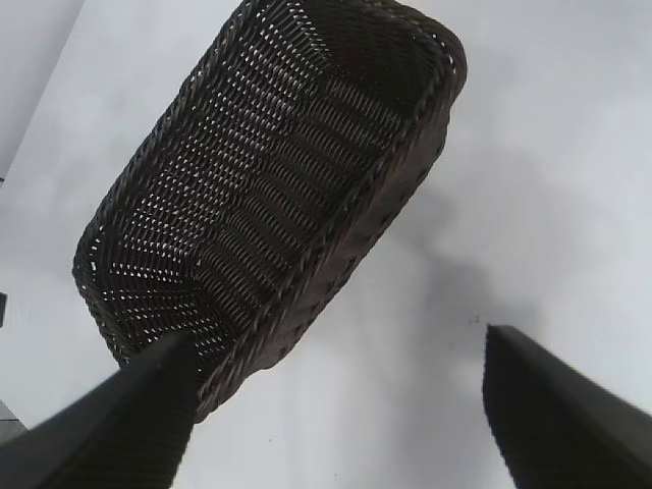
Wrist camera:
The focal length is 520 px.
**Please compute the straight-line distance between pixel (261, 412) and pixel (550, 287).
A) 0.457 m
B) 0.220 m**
B) 0.220 m

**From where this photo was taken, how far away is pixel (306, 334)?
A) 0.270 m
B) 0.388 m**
B) 0.388 m

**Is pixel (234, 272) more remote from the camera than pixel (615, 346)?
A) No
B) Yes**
B) Yes

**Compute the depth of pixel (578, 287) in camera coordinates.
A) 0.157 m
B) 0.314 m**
B) 0.314 m

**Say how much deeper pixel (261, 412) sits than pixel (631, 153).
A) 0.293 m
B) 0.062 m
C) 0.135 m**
B) 0.062 m

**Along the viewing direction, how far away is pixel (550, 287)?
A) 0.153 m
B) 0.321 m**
B) 0.321 m

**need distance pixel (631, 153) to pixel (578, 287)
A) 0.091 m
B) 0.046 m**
A) 0.091 m

